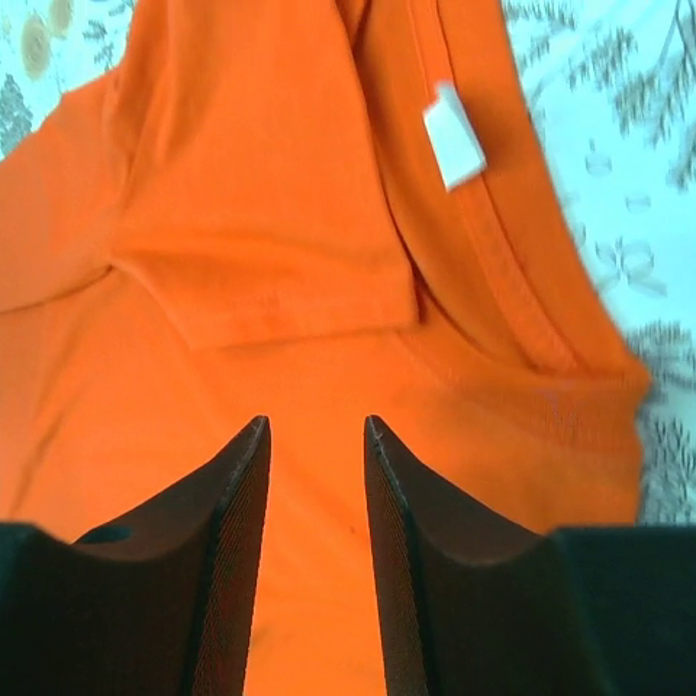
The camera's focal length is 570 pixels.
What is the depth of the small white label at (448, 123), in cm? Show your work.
Actual size: about 2.9 cm
Endpoints: (436, 86), (467, 179)
Size in the image = sqrt((467 - 436)^2 + (179 - 86)^2) = 98 px
Distance from the camera = focal length * actual size / size in the image = 570 * 2.9 / 98 = 16.9 cm
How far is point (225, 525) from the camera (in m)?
0.08
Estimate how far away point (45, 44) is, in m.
0.35
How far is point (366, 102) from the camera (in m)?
0.20
